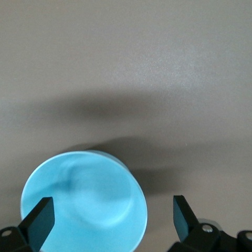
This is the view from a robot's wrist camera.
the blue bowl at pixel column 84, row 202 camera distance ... 24 cm
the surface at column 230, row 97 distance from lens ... 21 cm
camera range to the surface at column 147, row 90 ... 21 cm
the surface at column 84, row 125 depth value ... 22 cm
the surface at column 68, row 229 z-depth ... 23 cm
